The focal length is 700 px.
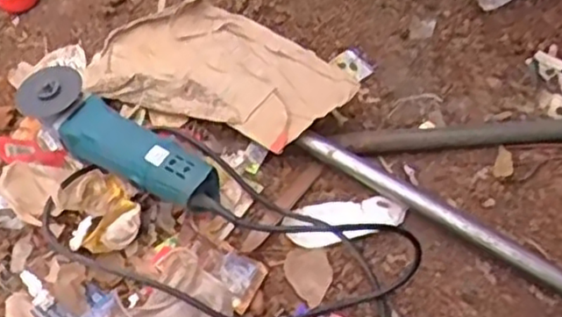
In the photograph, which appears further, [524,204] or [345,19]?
[345,19]

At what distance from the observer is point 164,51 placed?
88.4cm

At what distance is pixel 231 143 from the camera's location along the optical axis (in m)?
0.810

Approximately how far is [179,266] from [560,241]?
405 mm

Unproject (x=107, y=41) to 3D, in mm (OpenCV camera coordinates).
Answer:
(-233, -156, 920)

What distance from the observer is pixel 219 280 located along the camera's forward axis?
2.285 ft

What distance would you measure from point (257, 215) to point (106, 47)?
0.332 m

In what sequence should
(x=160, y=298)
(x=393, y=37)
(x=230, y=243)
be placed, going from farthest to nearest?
1. (x=393, y=37)
2. (x=230, y=243)
3. (x=160, y=298)

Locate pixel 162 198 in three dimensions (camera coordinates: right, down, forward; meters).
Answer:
(-0.125, 0.042, 0.731)

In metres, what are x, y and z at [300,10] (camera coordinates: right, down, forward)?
(0.027, -0.210, 0.991)

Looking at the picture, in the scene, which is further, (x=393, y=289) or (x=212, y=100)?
(x=212, y=100)

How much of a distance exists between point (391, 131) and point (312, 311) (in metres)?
0.261

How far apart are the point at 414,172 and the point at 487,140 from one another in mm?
107

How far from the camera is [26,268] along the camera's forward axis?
70.9cm

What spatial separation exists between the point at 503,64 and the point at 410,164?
0.708ft

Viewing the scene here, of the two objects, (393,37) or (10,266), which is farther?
(393,37)

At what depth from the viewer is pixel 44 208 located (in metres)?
0.718

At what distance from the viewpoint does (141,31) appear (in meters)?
0.914

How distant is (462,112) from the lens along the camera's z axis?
0.874 metres

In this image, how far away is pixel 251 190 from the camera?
2.561 feet

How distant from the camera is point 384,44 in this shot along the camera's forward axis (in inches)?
37.92

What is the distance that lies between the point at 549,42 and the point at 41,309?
0.737 m

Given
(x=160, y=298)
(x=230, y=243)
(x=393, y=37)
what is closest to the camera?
(x=160, y=298)
